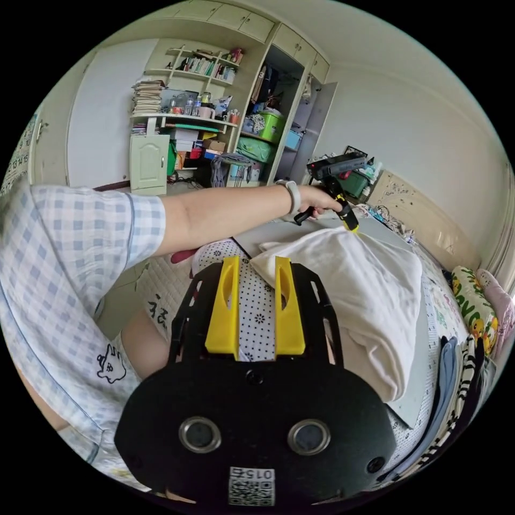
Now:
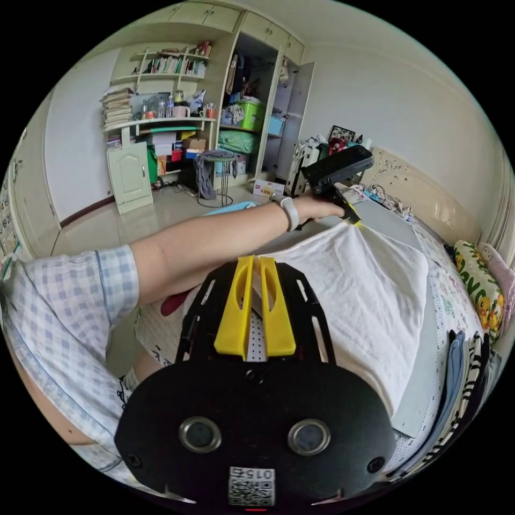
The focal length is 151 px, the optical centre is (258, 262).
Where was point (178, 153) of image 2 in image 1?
[198, 151]
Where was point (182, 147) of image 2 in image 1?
[202, 146]
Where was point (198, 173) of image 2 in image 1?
[214, 173]
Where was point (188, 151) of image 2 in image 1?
[207, 150]
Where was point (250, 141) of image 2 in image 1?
[267, 151]
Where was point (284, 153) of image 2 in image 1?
[298, 167]
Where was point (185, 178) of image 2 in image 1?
[200, 176]
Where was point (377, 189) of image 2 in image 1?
[382, 210]
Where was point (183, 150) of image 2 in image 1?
[202, 149]
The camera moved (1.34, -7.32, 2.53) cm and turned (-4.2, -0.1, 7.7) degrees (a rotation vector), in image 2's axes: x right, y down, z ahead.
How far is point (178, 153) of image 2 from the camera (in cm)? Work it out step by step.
Same point in image 1: (198, 151)
Lens distortion: too large to triangulate
Depth by eye ≈ 148.1 cm
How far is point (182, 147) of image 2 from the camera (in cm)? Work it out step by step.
Same point in image 1: (202, 146)
Lens distortion: too large to triangulate
Depth by eye ≈ 146.1 cm
